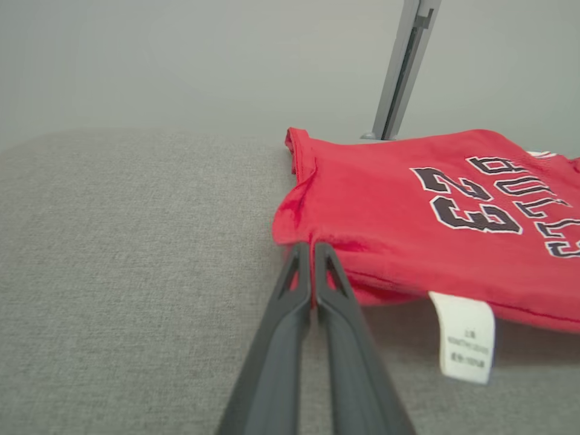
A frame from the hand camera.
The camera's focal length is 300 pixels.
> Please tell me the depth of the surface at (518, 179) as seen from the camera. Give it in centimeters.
Approximately 30.1 centimeters.
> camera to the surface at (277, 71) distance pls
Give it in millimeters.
Approximately 638 millimeters.
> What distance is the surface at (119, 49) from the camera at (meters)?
Approximately 0.607 meters.
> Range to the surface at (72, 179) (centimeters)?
Approximately 28.5 centimeters.
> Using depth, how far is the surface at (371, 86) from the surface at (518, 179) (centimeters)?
Approximately 44.1 centimeters.
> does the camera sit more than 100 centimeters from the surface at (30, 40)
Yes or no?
No.
